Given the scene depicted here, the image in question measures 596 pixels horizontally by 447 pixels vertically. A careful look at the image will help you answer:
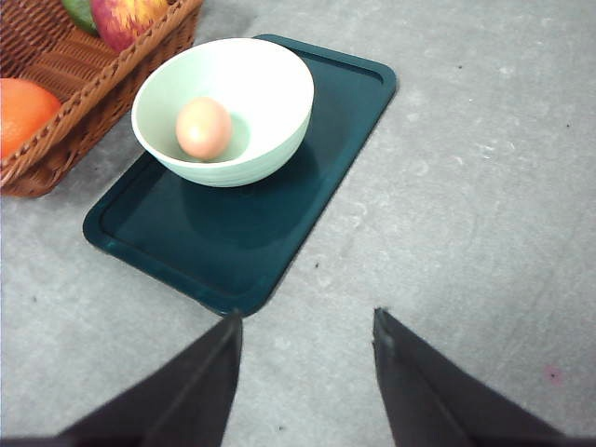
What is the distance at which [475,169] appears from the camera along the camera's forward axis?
1.090 ft

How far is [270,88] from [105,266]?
186mm

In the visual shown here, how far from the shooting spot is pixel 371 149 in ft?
1.15

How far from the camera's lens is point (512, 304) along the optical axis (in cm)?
27.5

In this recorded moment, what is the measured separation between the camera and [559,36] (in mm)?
403

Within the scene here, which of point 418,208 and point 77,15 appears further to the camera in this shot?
point 77,15

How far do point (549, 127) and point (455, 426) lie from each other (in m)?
0.35

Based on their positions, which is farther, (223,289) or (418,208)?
(418,208)

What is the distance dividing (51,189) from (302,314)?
0.24 meters

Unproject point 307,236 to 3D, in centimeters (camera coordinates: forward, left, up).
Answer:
(31.3, -0.1, -1.0)

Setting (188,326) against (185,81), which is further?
(185,81)

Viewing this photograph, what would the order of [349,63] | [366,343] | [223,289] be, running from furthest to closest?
[349,63], [223,289], [366,343]

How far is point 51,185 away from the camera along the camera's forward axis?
13.72 inches

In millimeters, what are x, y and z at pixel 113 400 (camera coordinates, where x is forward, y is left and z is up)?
(78, 36, -33)

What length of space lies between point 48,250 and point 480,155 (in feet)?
1.13

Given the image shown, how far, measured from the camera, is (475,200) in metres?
0.32

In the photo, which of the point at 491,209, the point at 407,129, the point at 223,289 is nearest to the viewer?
the point at 223,289

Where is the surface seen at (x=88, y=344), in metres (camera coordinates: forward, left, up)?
(0.284, 0.146, -0.082)

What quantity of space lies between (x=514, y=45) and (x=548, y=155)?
5.31 inches

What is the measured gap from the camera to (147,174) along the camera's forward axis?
1.157ft

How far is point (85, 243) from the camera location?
326mm

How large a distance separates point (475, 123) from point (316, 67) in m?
0.16

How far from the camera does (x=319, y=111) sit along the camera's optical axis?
37.6 cm
